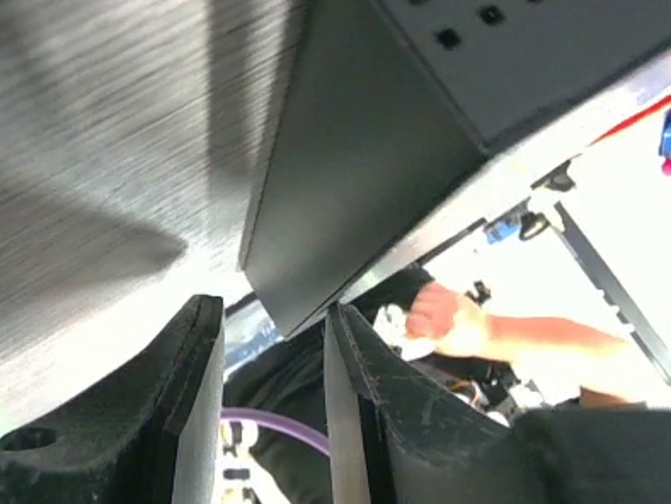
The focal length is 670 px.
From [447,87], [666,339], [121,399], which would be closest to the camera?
[447,87]

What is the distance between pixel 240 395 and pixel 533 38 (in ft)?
3.02

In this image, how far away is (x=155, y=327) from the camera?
0.21 meters

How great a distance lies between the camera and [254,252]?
178mm

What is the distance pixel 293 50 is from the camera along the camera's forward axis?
79mm

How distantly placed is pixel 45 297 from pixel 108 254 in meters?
0.01

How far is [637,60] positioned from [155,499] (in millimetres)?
63

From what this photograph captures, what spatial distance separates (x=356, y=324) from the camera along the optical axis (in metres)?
0.12

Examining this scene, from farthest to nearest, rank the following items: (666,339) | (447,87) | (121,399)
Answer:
(666,339) → (121,399) → (447,87)

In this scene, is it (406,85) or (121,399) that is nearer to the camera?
(406,85)

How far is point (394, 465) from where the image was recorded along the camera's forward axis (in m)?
0.06

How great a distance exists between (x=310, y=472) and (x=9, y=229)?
2.894 feet

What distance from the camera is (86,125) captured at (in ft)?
0.21

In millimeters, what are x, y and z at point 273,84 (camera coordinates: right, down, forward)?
(-8, -21, 84)

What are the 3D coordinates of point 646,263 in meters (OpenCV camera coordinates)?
(1.600, 0.054, 3.575)

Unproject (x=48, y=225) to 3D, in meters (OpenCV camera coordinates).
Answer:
(-0.036, -0.003, 0.080)

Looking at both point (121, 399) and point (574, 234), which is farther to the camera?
point (574, 234)

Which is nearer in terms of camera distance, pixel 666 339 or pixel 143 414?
pixel 143 414

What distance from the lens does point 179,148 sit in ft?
0.28

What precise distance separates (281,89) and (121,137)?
1.00 inches

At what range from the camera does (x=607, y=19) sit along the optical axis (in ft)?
0.21

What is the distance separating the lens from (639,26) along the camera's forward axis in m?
0.06

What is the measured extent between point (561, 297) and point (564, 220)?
42.9 cm
